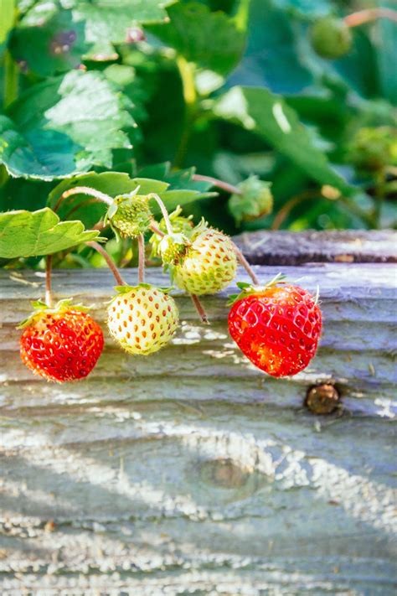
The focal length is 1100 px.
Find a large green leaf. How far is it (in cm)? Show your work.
Pixel: (124, 186)
Endpoints: (48, 199), (209, 184)
Span in pixels = √((209 − 48)² + (199 − 184)²) = 162 px
Actual span ≈ 5.2 cm
Distance from the camera = focal length × actual span ÷ span in pixels = 1100 × 5.2 ÷ 162 = 35.3 cm
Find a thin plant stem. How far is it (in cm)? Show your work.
Pixel: (188, 107)
Endpoints: (179, 167), (188, 62)
Span in pixels = √((188 − 179)² + (167 − 62)²) = 105 px
Actual span ≈ 5.4 cm
Distance from the camera = focal length × actual span ÷ span in pixels = 1100 × 5.4 ÷ 105 = 56.6 cm
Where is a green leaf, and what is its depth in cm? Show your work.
Pixel: (280, 131)
Endpoints: (229, 90), (353, 191)
Span in pixels = √((353 − 229)² + (191 − 90)²) = 160 px
Actual span ≈ 7.5 cm
Distance from the camera = focal length × actual span ÷ span in pixels = 1100 × 7.5 ÷ 160 = 51.6 cm
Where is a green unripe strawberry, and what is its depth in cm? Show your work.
Pixel: (206, 262)
Endpoints: (189, 292), (222, 233)
Span in pixels = √((222 − 189)² + (292 − 233)²) = 68 px
Actual span ≈ 2.1 cm
Distance from the camera = focal length × actual span ÷ span in pixels = 1100 × 2.1 ÷ 68 = 34.0 cm
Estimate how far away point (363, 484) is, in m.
0.375
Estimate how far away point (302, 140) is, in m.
0.507
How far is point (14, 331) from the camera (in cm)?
35.2
